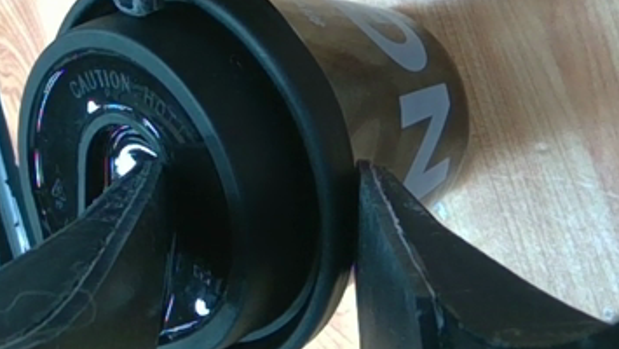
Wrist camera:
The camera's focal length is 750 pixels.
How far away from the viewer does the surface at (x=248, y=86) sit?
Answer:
13.5 cm
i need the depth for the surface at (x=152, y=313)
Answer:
12.1 cm
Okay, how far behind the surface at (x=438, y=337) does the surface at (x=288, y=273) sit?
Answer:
6.8 cm
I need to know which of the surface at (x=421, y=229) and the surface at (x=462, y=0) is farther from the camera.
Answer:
The surface at (x=462, y=0)
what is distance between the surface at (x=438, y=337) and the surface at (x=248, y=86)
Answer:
7.3 cm
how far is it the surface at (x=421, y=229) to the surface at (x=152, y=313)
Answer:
4.5 cm
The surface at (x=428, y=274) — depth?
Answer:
9.2 cm
